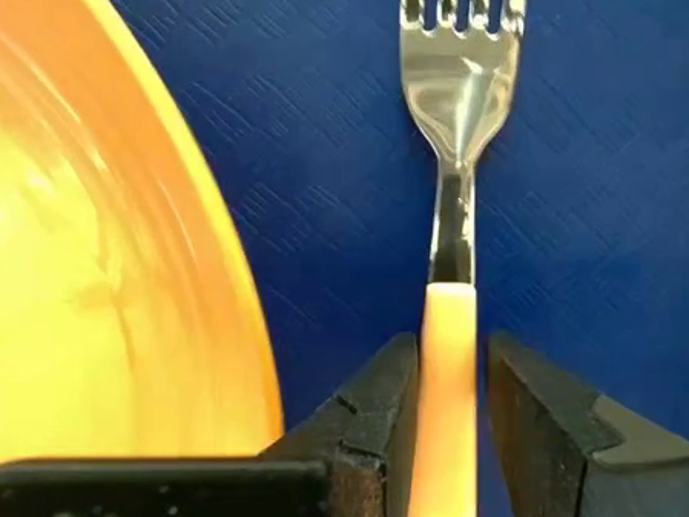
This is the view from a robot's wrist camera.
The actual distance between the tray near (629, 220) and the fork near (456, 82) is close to 5 centimetres.
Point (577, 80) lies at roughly 10 centimetres from the camera.
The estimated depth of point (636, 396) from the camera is 11 centimetres.
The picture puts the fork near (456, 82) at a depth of 10 centimetres.
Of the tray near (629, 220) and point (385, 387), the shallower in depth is point (385, 387).
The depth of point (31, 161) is 11 centimetres.
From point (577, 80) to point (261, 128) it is 7 centimetres.
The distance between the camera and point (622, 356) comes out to 11 centimetres.
